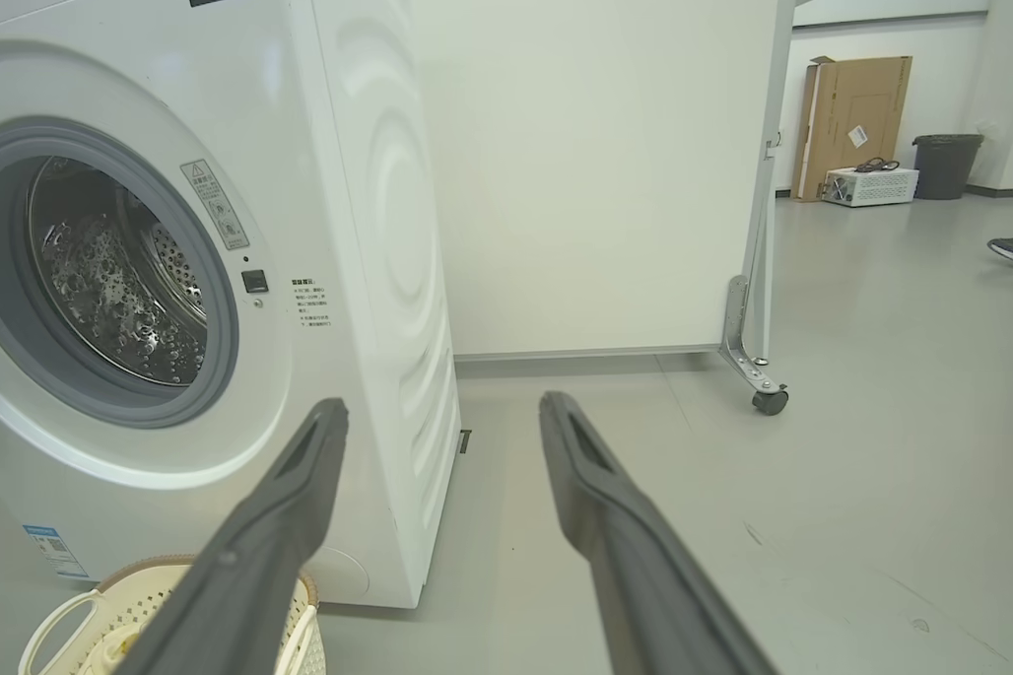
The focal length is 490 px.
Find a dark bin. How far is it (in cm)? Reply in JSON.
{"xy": [947, 152], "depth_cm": 234.6}
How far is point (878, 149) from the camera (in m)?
2.575
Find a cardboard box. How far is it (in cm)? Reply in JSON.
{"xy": [855, 88], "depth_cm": 246.2}
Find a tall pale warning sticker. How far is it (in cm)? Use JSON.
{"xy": [203, 181], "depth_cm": 42.8}
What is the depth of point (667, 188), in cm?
96.5
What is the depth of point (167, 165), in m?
0.428
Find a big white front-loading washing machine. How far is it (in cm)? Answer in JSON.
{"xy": [124, 164], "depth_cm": 43.0}
